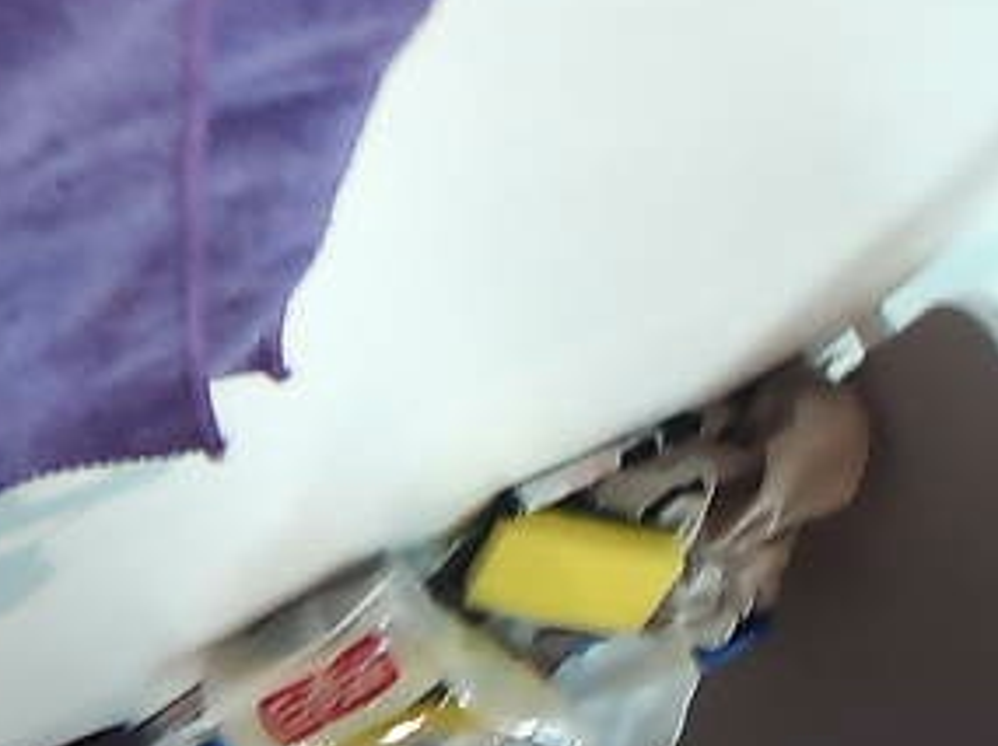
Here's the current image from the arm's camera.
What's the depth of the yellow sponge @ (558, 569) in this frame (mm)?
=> 860 mm.
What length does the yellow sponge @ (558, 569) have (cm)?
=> 10.6 cm.
